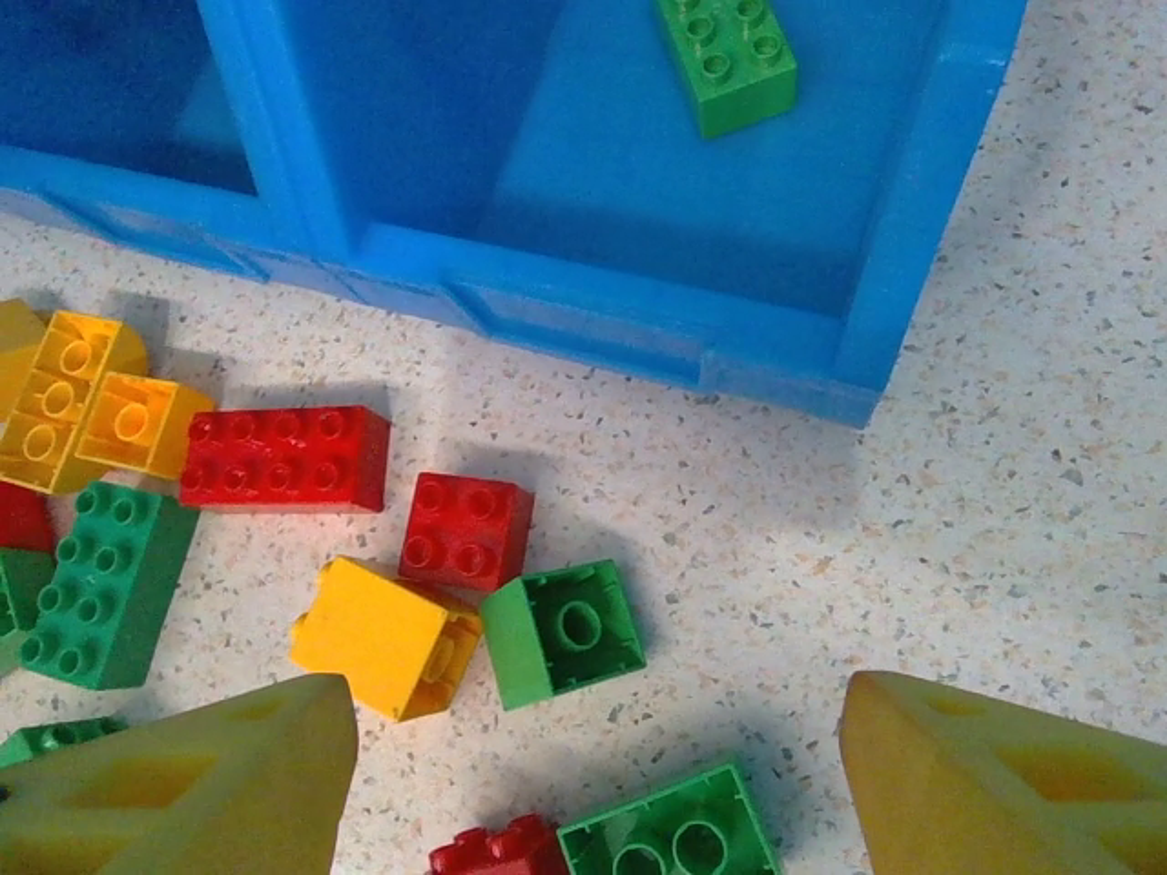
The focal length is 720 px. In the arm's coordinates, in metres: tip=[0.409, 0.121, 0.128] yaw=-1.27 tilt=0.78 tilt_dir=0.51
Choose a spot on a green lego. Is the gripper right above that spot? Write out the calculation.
Green lego: pixel (560, 629)
Going straight down, the gripper lands at: (676, 685)
Gap right in the picture ≈ -0.028 m
Gap up in the picture ≈ 0.015 m
Picture right, in the arm's axes = (cos(yaw), sin(yaw)) = (cos(-1.27), sin(-1.27)) = (0.296, -0.955)
Picture up, in the arm's axes = (-sin(yaw), cos(yaw)) = (0.955, 0.296)
Move = gap right · picture right + gap up · picture up = -0.028 · (0.296, -0.955) + 0.015 · (0.955, 0.296) = (0.006, 0.031) m
New position = tip + move = (0.409, 0.121) + (0.006, 0.031) = (0.415, 0.152) m
Distance to move = √(0.006² + 0.031²) = 0.032 m
Lined up (within 0.02 m)? 0.032 ≥ 0.02, so no
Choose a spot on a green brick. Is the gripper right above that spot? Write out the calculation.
Green brick: pixel (103, 606)
Going straight down, the gripper lands at: (676, 685)
Gap right in the picture ≈ -0.176 m
Gap up in the picture ≈ 0.024 m
Picture right, in the arm's axes = (cos(yaw), sin(yaw)) = (cos(-1.27), sin(-1.27)) = (0.296, -0.955)
Picture up, in the arm's axes = (-sin(yaw), cos(yaw)) = (0.955, 0.296)
Move = gap right · picture right + gap up · picture up = -0.176 · (0.296, -0.955) + 0.024 · (0.955, 0.296) = (-0.029, 0.175) m
New position = tip + move = (0.409, 0.121) + (-0.029, 0.175) = (0.380, 0.296) m
Distance to move = √((-0.029)² + 0.175²) = 0.177 m
Lined up (within 0.02 m)? 0.177 ≥ 0.02, so no
